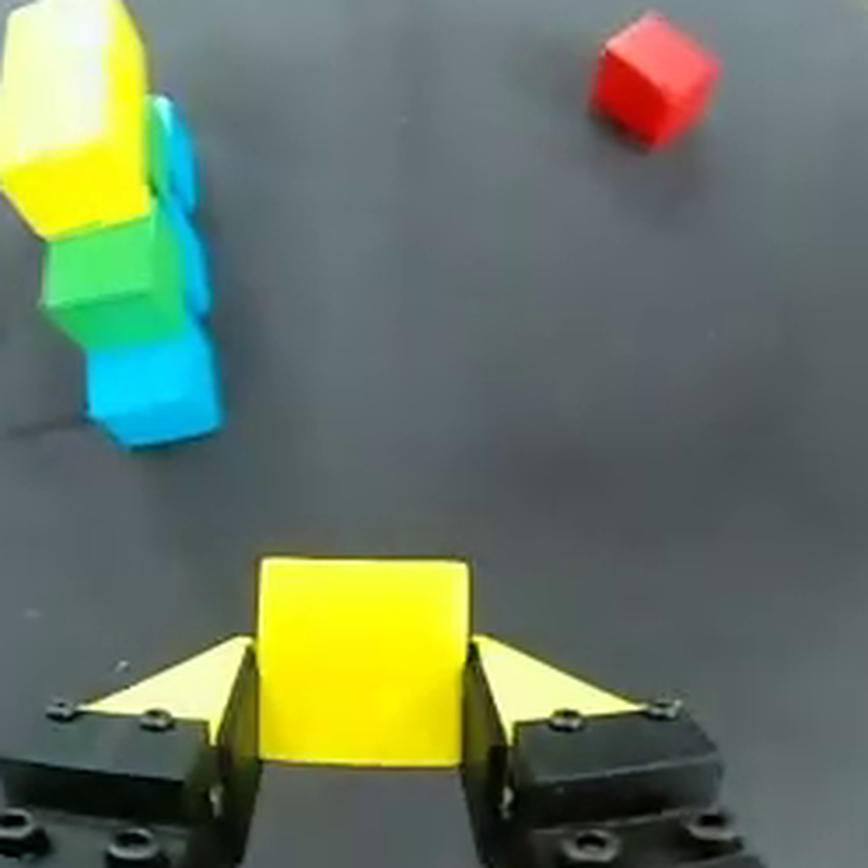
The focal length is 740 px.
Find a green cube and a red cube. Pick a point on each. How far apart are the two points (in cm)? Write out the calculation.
Green cube: at (110, 292), depth ≈ 17.3 cm
Red cube: at (656, 75), depth ≈ 22.1 cm
Gap across the image ≈ 18.0 cm
Depth gap = 22.1 − 17.3 = 4.8 cm
Total distance = √(gap across the image² + depth gap²) = √(18.0² + 4.8²) = 18.6 cm
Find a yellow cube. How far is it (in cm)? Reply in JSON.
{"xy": [362, 635], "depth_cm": 11.2}
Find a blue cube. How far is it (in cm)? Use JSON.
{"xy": [152, 397], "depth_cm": 19.7}
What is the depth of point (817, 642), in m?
0.18
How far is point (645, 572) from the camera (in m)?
0.20
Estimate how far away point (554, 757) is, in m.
0.07
